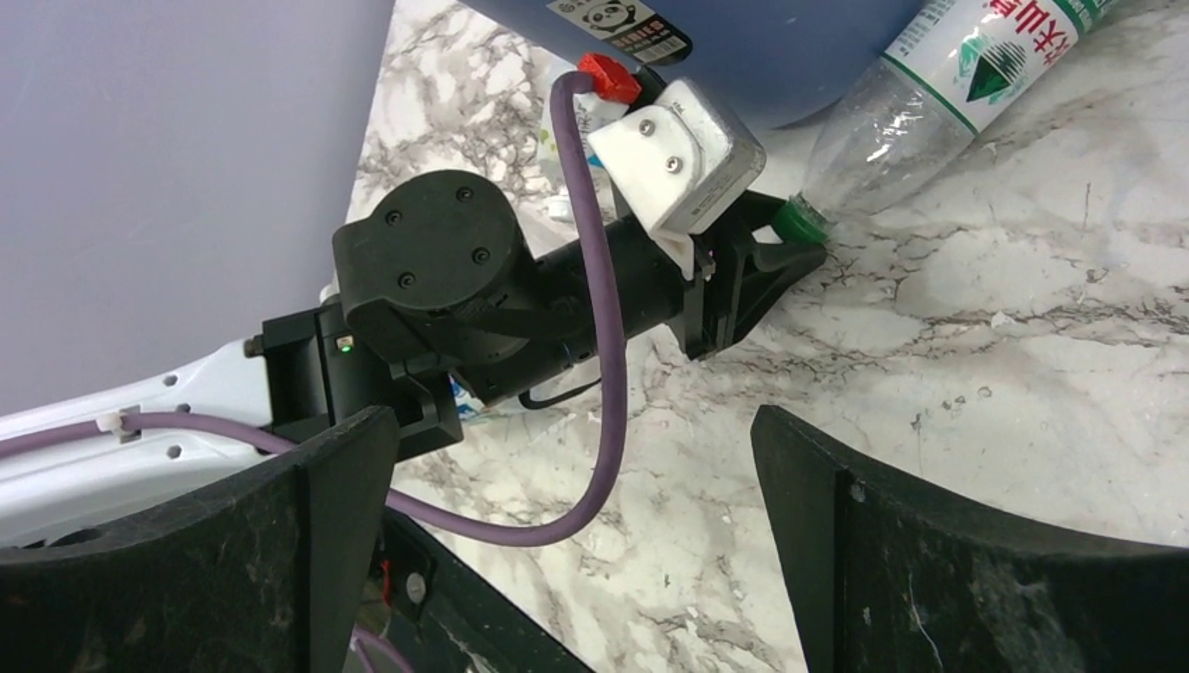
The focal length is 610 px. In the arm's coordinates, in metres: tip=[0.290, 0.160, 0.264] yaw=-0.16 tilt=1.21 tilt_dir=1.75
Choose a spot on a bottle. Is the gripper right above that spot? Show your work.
Bottle: at (976, 48)
Going straight down, the gripper lands at: (884, 438)
Offset right in the image: about 0.076 m
Offset up in the image: about 0.169 m
Image right, in the arm's axes = (cos(yaw), sin(yaw)) = (cos(-0.16), sin(-0.16)) = (0.987, -0.159)
Image up, in the arm's axes = (-sin(yaw), cos(yaw)) = (0.159, 0.987)
Move = offset right * image right + offset up * image up = 0.076 * (0.987, -0.159) + 0.169 * (0.159, 0.987) = (0.102, 0.155) m
New position = tip + move = (0.290, 0.160) + (0.102, 0.155) = (0.392, 0.315) m
Distance to move = sqrt(0.102^2 + 0.155^2) = 0.186 m
Lined up (within 0.02 m)? 0.186 >= 0.02, so no
